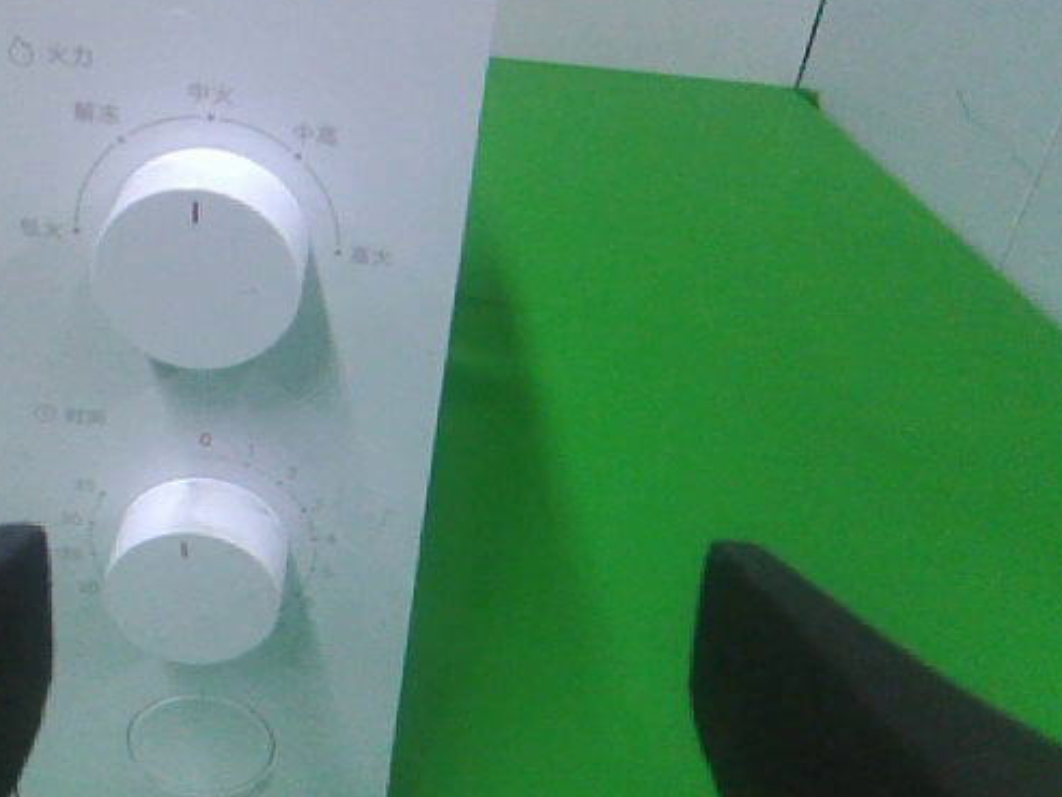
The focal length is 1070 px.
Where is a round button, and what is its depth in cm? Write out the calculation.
Pixel: (199, 744)
Opposite edges: (127, 741), (275, 753)
Apparent size = sqrt((275 - 127)**2 + (753 - 741)**2) = 148 px
Physical size ~ 3.5 cm
Depth = focal length * physical size / apparent size = 1070 * 3.5 / 148 = 25.3 cm
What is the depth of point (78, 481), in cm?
21.9
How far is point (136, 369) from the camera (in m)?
0.207
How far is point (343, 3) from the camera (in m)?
0.179
